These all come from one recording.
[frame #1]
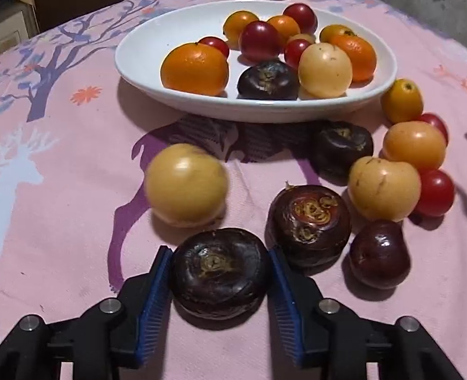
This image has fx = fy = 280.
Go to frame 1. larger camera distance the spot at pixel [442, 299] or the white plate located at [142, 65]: the white plate located at [142, 65]
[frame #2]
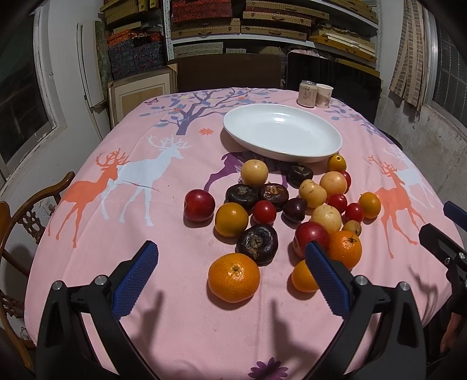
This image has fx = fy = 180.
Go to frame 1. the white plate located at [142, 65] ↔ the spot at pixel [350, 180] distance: 20.1 cm
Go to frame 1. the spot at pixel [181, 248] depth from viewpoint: 11.3 cm
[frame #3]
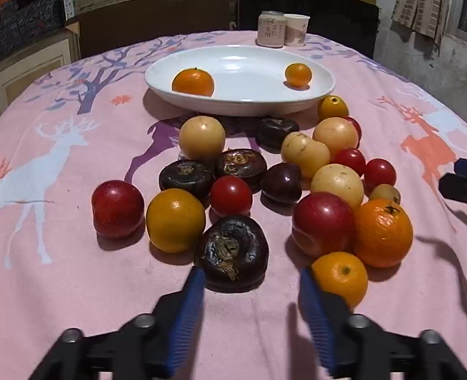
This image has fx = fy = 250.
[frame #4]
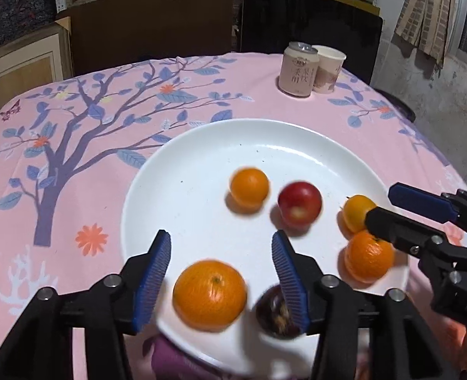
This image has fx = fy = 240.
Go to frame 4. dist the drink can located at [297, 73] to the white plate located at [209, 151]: 23.5 cm
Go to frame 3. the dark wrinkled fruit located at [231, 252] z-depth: 13.9 cm
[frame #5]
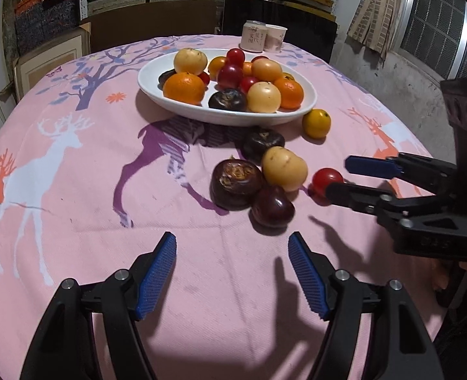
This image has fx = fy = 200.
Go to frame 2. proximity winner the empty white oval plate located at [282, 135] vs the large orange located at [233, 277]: the large orange
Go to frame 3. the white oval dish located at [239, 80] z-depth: 35.3 cm
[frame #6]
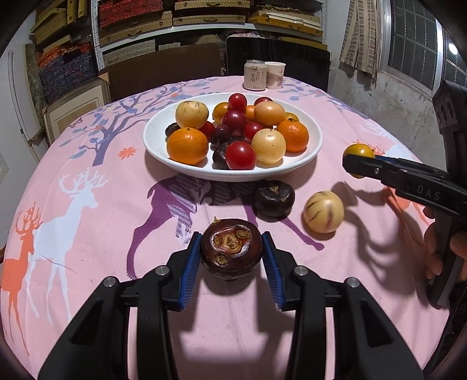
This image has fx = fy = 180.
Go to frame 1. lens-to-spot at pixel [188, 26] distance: 28.4 cm
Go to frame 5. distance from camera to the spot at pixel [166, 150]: 18.6 cm
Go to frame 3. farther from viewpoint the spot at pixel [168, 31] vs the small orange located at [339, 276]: the spot at pixel [168, 31]
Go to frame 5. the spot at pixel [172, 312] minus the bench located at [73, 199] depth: -3.1 cm
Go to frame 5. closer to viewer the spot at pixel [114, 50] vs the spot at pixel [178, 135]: the spot at pixel [178, 135]
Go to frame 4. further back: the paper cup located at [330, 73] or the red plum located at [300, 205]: the paper cup
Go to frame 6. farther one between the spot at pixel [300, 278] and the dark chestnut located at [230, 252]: the dark chestnut located at [230, 252]
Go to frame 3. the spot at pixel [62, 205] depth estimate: 18.4 cm
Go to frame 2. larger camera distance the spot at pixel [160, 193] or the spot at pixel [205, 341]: the spot at pixel [160, 193]
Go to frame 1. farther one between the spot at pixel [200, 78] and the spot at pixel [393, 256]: the spot at pixel [200, 78]
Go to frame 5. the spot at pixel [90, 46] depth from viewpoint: 74.8 cm
